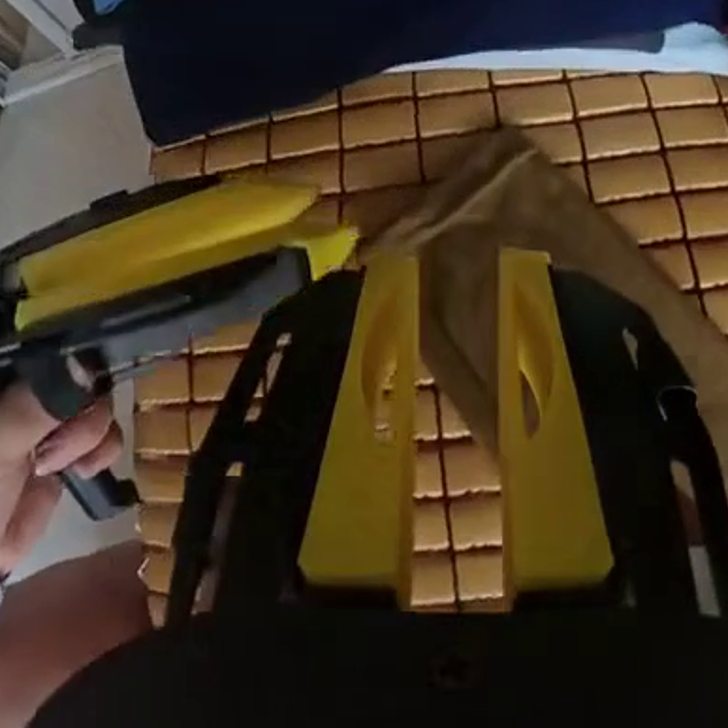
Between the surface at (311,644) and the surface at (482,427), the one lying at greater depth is the surface at (482,427).
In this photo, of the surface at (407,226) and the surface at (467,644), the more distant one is the surface at (407,226).
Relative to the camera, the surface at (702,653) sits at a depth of 1.8 in.
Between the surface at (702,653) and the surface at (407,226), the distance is 7.9 in.
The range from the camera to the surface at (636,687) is 1.8 in.
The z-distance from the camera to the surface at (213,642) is 2.2 in.
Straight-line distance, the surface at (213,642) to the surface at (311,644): 0.4 in.
